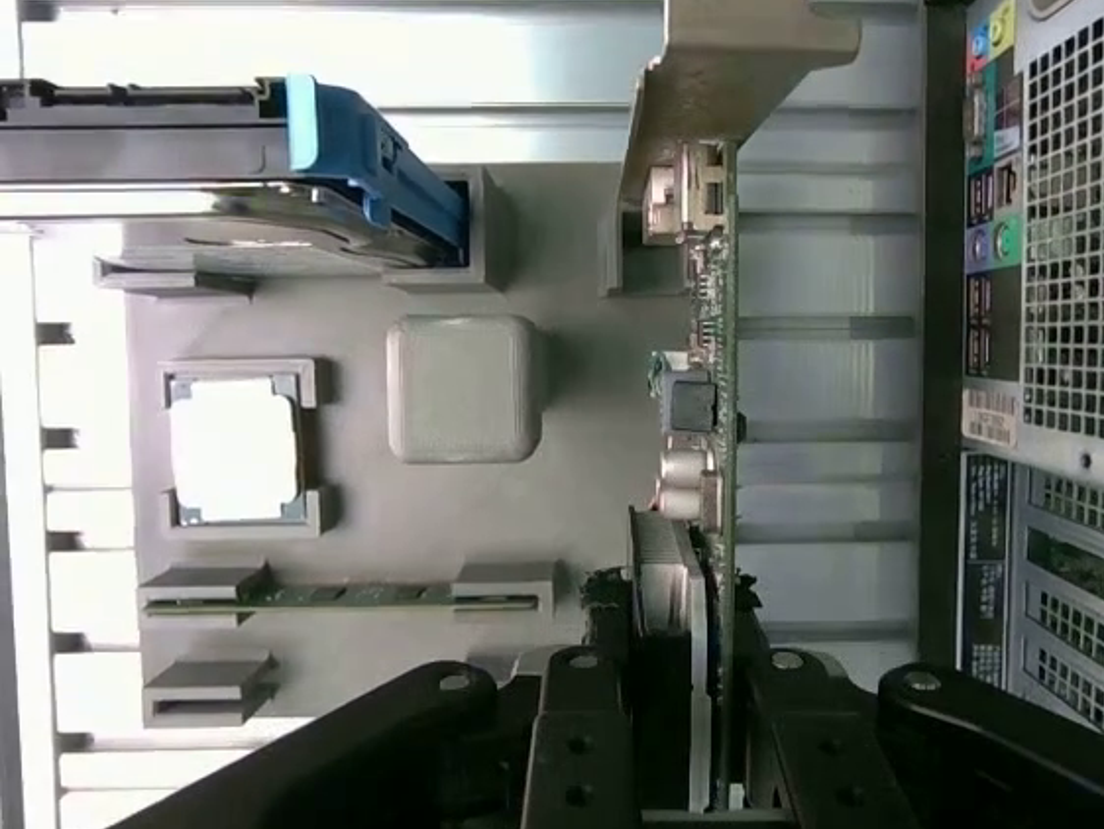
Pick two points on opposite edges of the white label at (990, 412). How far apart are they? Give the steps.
True size: about 1.7 cm
Edges: (990, 391), (990, 442)
Size in the image = 442 - 391 = 51 px
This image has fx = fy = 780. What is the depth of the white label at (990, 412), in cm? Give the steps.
Depth = focal length * true size / size in the image = 780 * 1.7 / 51 = 26.0 cm
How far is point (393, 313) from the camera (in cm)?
28.6
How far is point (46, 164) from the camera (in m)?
0.14
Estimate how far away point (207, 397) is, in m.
0.27
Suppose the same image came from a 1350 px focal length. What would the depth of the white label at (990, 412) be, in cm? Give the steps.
Depth = focal length * true size / size in the image = 1350 * 1.7 / 51 = 45.0 cm
